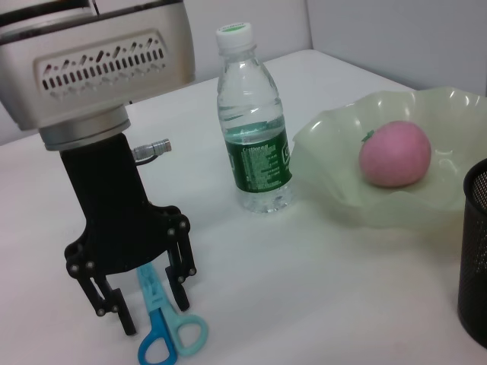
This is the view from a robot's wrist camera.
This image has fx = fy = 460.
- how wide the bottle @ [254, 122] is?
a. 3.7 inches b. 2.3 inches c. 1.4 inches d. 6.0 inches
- b.
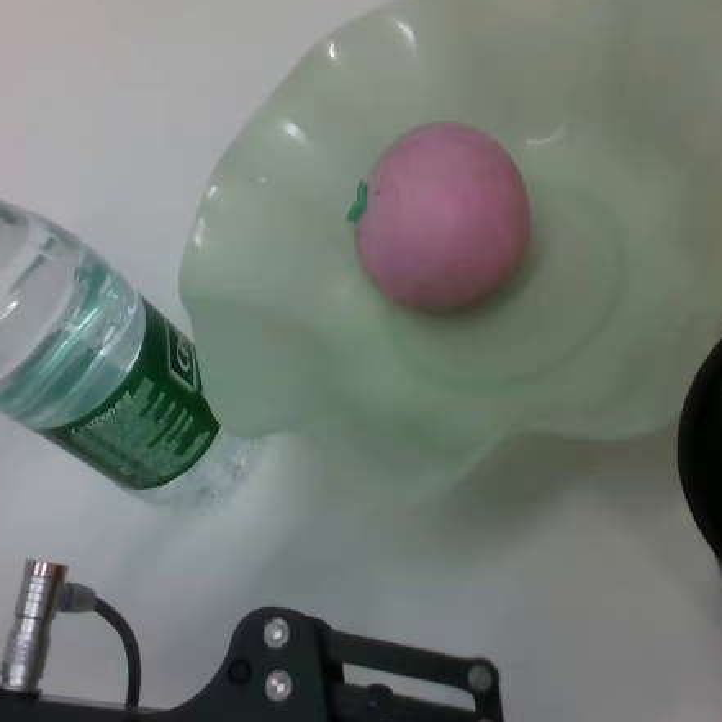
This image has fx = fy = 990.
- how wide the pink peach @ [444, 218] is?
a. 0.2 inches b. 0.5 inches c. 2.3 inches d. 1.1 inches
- c.
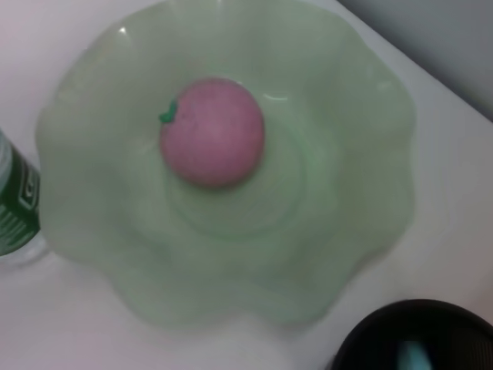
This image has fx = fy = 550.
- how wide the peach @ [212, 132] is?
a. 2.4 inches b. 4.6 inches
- a.
